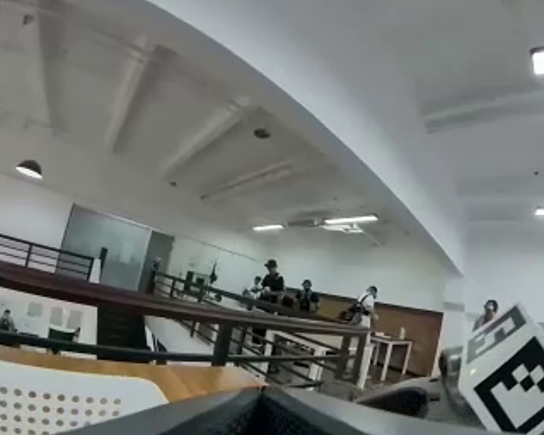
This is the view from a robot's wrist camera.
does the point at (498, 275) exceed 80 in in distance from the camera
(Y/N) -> Y.
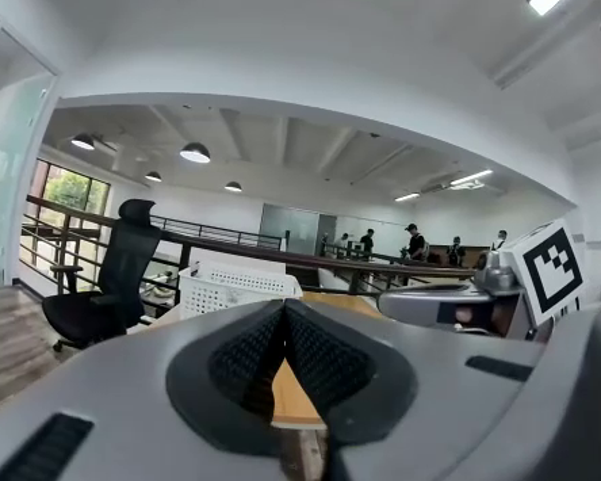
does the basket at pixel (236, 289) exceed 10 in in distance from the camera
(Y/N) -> Y.
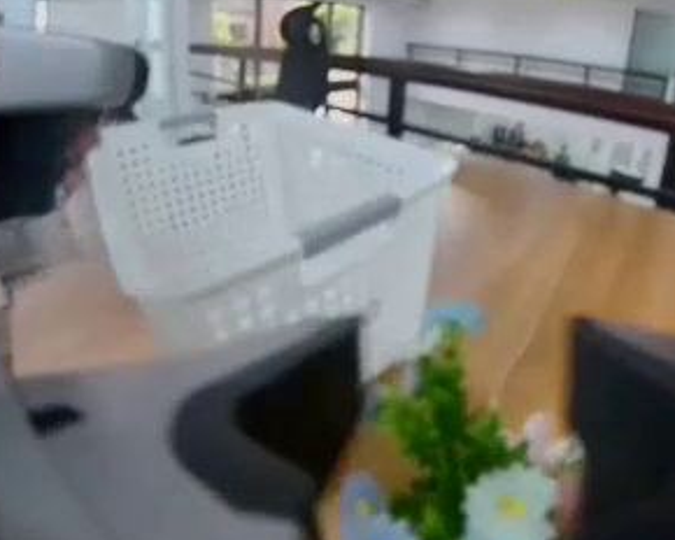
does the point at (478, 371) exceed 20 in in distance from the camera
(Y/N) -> N.
